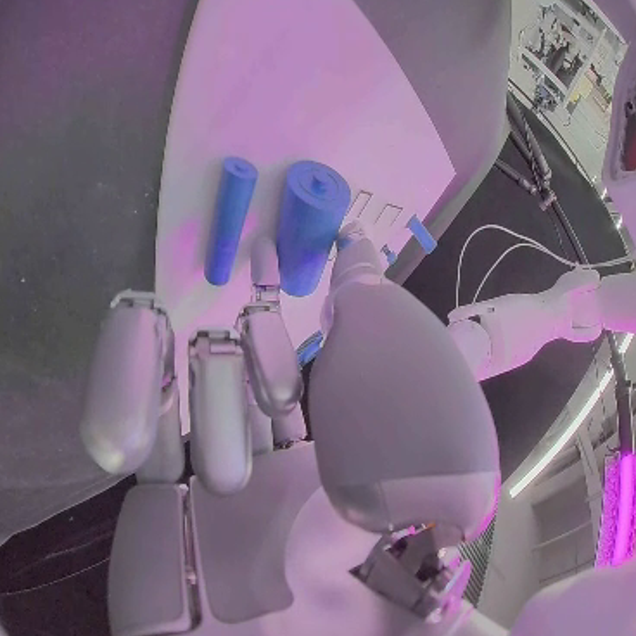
viewer distance to the thick blue cylinder located at column 311, row 228 (centimeters) = 10.6
the point at column 458, row 184 distance from lens (centimeters) = 37.6
depth of the thin blue peg located at column 228, row 216 (centimeters) = 8.5
farther from viewpoint the point at column 277, row 109 vs the point at column 306, row 275 = point at column 306, row 275
viewer distance to the point at column 260, row 94 (centimeters) = 7.0
